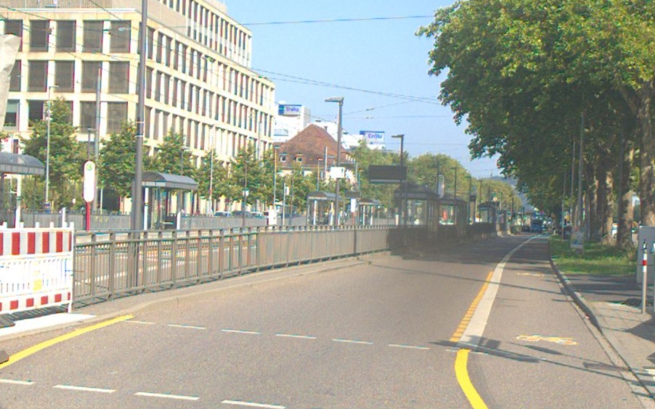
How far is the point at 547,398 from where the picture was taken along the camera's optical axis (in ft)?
37.0

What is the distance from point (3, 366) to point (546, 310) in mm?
15583

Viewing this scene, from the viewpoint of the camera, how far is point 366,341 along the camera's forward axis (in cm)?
1550

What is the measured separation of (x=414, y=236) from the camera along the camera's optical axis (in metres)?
53.8

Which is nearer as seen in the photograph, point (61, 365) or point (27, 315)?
point (61, 365)

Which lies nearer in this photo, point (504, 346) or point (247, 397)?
point (247, 397)

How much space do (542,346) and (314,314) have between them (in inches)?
167

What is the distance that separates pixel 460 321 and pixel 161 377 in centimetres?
948

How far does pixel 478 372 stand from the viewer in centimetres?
1293

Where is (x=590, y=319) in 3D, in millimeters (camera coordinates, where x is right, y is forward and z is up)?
(4941, 22172, -2060)

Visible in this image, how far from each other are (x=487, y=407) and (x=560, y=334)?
8.35 m

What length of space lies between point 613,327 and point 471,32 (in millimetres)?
24239

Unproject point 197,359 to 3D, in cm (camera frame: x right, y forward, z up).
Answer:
(-141, 1263, -159)

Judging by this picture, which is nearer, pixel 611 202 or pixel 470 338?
pixel 470 338

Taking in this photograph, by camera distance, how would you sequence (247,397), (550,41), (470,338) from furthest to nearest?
(550,41), (470,338), (247,397)

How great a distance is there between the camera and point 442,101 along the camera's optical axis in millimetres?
50440

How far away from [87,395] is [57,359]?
2.16 metres

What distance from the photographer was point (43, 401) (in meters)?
9.46

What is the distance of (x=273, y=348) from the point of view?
46.0 ft

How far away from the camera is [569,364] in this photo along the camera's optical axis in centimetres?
1437

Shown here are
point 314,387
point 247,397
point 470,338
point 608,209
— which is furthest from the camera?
point 608,209

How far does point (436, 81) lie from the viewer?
51.1 m

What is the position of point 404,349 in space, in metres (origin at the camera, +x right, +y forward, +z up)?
(0.98, 14.88, -1.75)
